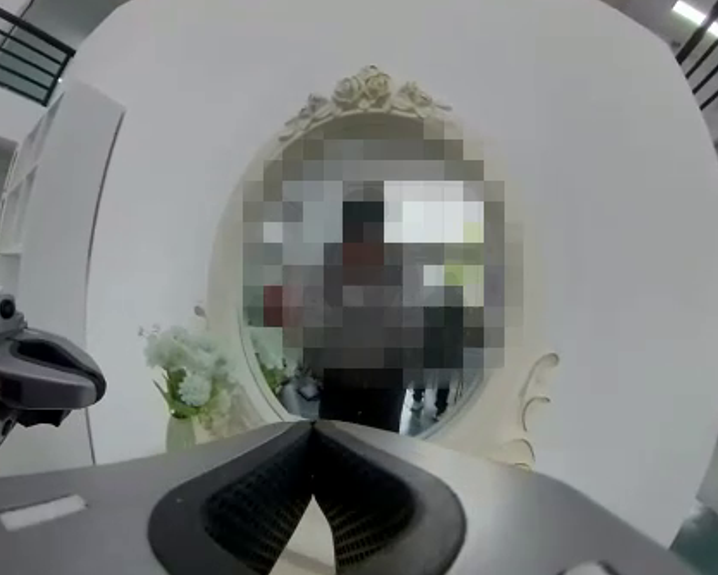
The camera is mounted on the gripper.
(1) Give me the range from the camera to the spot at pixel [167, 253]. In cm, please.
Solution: Approx. 54cm.
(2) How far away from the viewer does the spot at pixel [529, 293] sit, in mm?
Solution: Approx. 376mm.
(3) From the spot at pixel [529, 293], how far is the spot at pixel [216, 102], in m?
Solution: Approx. 0.85m.
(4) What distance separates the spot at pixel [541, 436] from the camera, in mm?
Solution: Approx. 316mm.
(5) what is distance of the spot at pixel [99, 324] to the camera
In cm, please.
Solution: Approx. 58cm.
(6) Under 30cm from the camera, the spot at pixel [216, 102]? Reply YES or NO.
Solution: NO.
